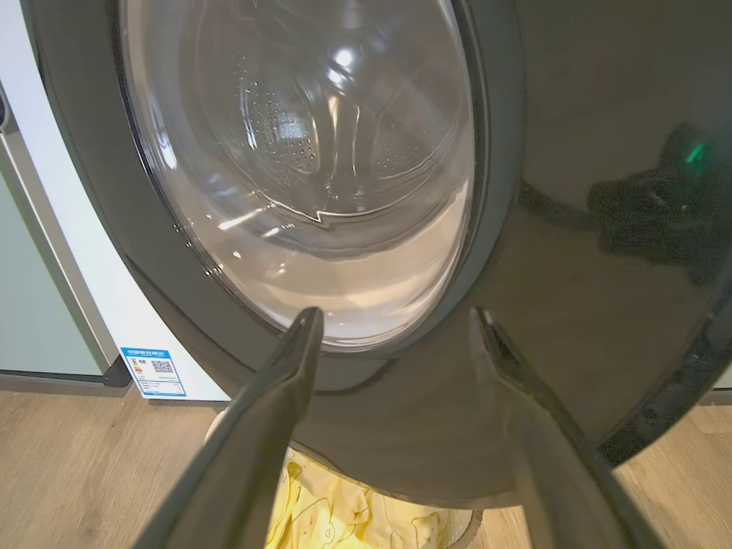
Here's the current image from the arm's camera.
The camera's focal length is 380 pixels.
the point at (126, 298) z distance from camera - 0.496 m
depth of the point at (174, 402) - 0.662 m
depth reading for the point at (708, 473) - 0.565 m
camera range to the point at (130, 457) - 0.586 m
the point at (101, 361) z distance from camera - 0.583 m
